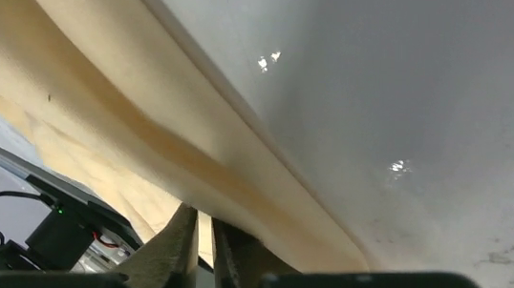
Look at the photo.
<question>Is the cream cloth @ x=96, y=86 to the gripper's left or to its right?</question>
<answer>left</answer>
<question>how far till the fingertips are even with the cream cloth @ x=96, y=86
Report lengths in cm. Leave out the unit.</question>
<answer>1.2</answer>
